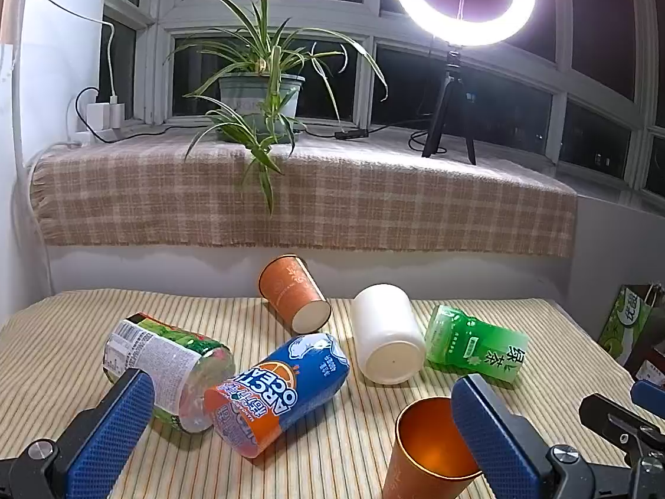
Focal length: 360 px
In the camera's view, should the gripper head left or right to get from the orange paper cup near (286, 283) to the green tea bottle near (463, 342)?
right
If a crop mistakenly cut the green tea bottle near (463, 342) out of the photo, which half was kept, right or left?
left
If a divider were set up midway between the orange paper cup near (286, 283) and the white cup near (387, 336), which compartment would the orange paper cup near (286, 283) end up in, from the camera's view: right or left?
left
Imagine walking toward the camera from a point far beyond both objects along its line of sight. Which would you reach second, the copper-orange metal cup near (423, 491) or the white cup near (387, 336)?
the copper-orange metal cup
